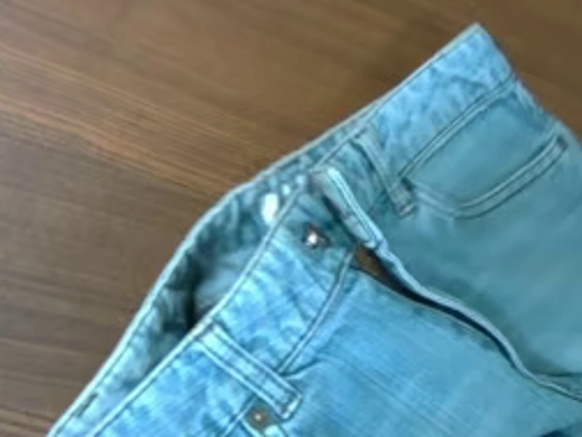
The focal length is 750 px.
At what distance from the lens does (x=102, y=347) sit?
14.68 inches

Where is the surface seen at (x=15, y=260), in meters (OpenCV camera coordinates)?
(-0.121, 0.019, 0.372)

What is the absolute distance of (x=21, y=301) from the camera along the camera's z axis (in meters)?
0.369

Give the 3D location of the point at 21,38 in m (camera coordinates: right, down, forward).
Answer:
(-0.124, -0.086, 0.392)

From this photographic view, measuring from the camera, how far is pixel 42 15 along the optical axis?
39.7 cm

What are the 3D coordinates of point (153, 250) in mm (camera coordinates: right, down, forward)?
(-64, 16, 387)

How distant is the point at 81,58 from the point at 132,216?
0.082 metres

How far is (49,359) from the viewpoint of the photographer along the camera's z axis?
0.367 m

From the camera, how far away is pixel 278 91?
420 mm

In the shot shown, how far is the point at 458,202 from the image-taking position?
40.8cm

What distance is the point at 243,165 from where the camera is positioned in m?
0.406

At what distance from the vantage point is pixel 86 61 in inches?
15.66

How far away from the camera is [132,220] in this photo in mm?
387
